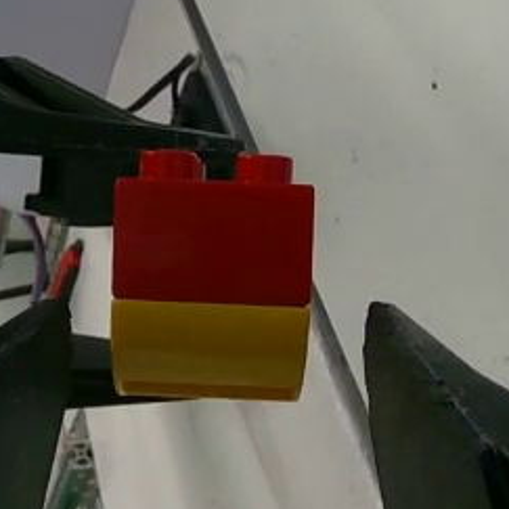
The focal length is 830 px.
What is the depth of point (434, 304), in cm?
41.2
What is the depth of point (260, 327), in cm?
12.1
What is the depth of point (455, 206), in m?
0.40
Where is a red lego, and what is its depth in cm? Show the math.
Pixel: (202, 239)
Edges: (114, 223), (312, 232)
Size in pixels = sqrt((312 - 114)**2 + (232 - 223)**2) = 198 px
Real size ~ 2.9 cm
Depth = focal length * real size / size in pixels = 830 * 2.9 / 198 = 12.2 cm
